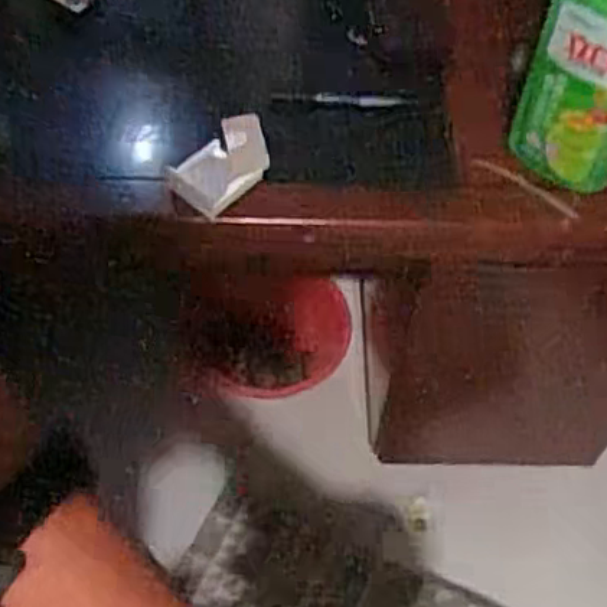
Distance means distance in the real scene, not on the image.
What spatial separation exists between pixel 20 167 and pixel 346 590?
69.7 centimetres

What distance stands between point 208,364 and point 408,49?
0.553m

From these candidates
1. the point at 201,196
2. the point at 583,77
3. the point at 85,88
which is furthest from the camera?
the point at 85,88

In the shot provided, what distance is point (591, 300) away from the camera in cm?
115.6

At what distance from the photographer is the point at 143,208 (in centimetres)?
100.1

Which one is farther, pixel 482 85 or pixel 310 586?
pixel 310 586

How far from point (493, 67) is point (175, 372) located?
2.084 ft

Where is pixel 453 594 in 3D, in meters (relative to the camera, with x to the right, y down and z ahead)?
(0.196, 0.382, 1.244)

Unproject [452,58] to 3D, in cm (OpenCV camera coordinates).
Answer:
(18.3, -30.2, 113.3)

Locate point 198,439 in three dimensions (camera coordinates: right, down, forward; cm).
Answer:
(-15.8, 20.1, 138.6)

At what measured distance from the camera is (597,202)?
41.29 inches

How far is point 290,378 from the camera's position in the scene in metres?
1.400

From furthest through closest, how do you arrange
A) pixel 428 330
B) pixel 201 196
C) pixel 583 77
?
pixel 428 330 > pixel 201 196 > pixel 583 77

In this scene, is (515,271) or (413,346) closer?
(515,271)

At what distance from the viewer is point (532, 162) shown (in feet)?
2.576

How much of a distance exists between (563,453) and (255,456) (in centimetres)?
44.0

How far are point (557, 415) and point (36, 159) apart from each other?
2.468 feet

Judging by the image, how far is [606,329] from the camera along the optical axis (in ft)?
3.868

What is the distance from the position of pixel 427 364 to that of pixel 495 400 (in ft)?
0.335

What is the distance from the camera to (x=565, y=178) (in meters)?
0.781

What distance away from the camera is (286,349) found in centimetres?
138.1

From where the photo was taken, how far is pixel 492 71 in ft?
3.597

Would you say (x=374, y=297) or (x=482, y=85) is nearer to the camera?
(x=482, y=85)
